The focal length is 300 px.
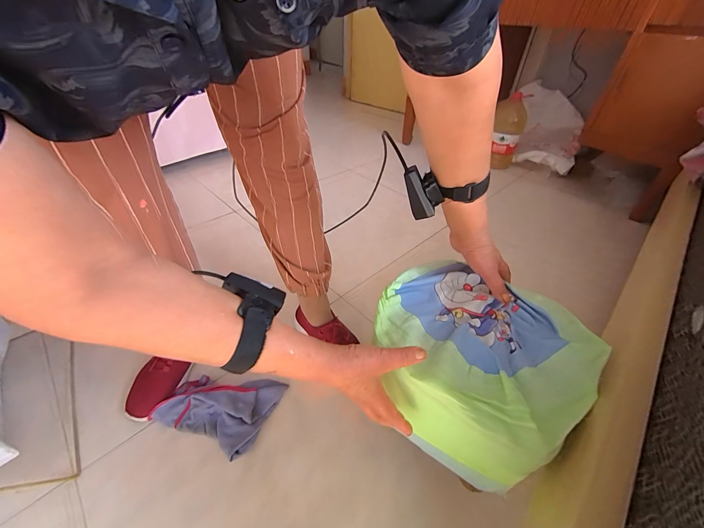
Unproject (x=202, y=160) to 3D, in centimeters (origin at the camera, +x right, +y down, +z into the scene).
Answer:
(-65.8, -45.4, 130.7)

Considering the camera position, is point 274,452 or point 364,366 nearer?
point 364,366

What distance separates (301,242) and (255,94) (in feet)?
0.851

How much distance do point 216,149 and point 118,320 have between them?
4.668 ft

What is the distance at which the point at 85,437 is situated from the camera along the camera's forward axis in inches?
20.93

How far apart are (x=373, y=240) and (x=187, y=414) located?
2.380 ft

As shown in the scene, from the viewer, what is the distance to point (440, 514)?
1.540 ft

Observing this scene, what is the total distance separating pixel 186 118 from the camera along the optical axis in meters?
1.326

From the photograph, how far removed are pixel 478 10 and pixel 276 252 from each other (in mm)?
489

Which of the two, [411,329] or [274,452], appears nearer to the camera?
[411,329]

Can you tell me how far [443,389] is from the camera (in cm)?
35.6

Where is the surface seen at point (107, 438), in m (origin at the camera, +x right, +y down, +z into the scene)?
(-0.439, 0.314, 0.535)

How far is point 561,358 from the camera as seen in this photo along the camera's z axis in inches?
15.46

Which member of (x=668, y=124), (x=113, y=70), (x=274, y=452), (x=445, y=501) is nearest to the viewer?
(x=113, y=70)

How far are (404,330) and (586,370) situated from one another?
23.0 cm

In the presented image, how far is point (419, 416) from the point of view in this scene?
1.282 ft

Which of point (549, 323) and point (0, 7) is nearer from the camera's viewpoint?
point (0, 7)

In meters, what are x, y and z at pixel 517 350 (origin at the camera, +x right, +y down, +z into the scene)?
(0.228, 0.120, 0.411)

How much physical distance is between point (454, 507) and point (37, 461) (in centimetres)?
68.9

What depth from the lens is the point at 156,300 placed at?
0.229m

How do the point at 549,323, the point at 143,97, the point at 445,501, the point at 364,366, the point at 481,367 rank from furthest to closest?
1. the point at 445,501
2. the point at 549,323
3. the point at 481,367
4. the point at 364,366
5. the point at 143,97

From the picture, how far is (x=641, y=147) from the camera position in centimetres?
116.2

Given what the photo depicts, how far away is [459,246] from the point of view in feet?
1.539
